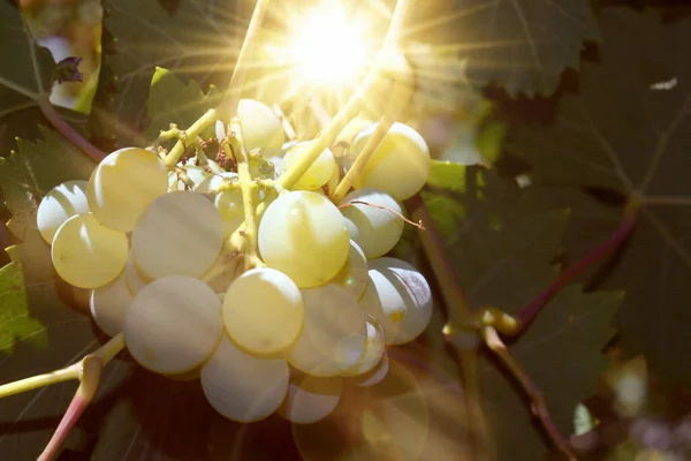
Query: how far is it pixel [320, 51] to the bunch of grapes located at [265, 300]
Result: About 9.4 cm
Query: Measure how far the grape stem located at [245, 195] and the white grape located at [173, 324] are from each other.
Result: About 2.9 cm
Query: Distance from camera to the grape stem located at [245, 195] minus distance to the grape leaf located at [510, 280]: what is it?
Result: About -5.2 cm
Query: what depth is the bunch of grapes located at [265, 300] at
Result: About 18.3 cm
